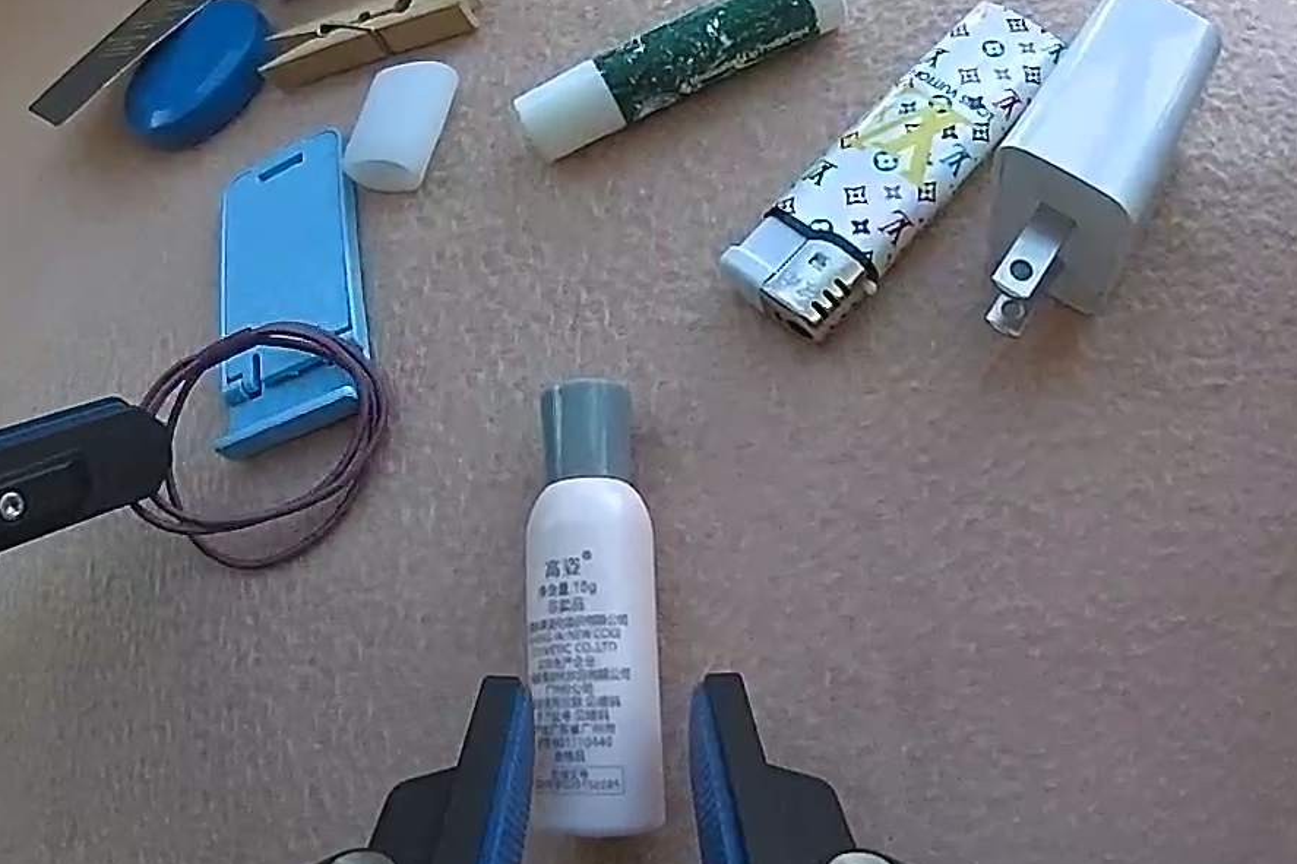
Question: Do you know how wide the grey cap located at (x=584, y=415) is?
Answer: 1.5 cm

Question: what is distance between the blue cap located at (x=202, y=73) and the patterned lighter located at (x=835, y=231)
Answer: 17.9 cm

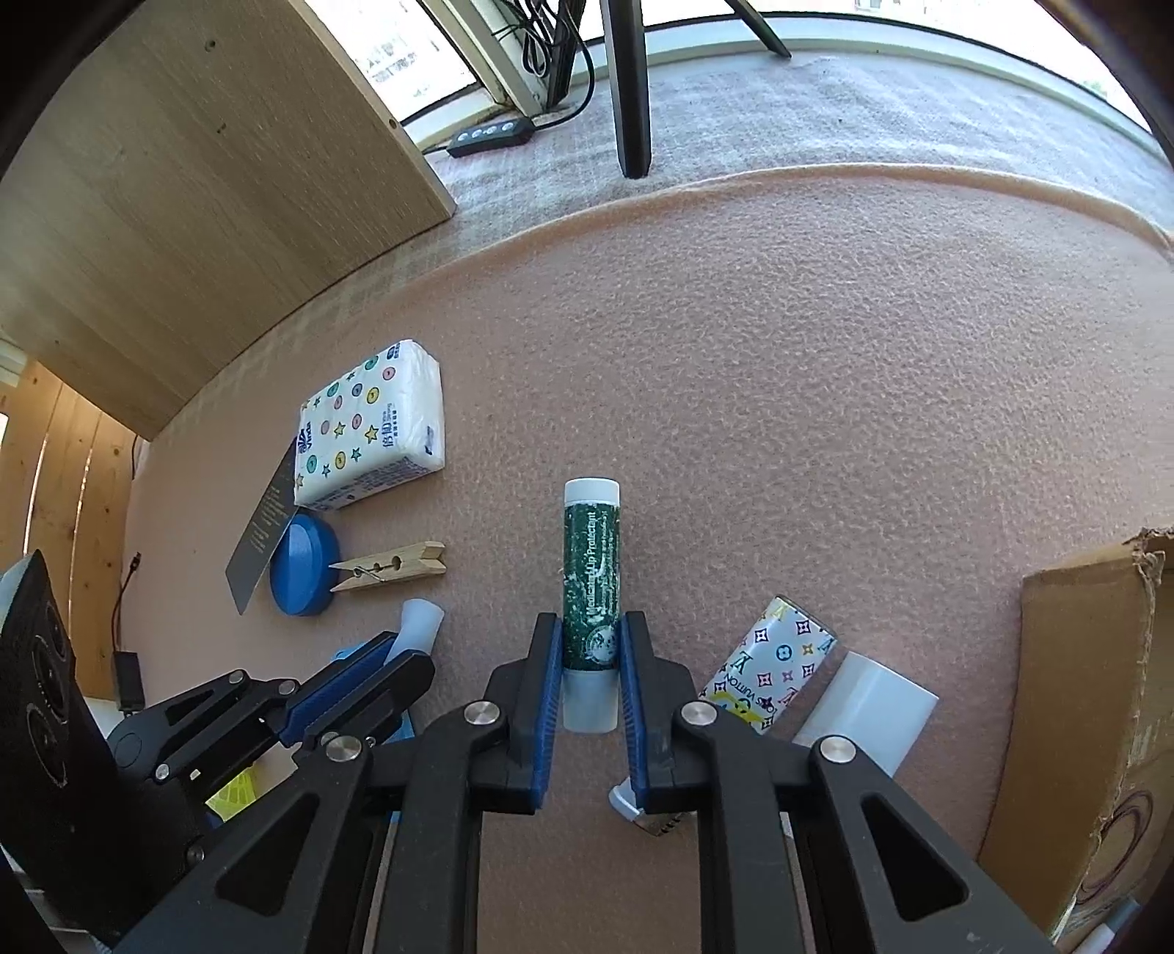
Question: Do you know how wide the green lip balm stick is?
Answer: 1.5 cm

Question: what is distance between the cap located at (x=588, y=693) and the white tube located at (x=874, y=707)
Answer: 7.3 cm

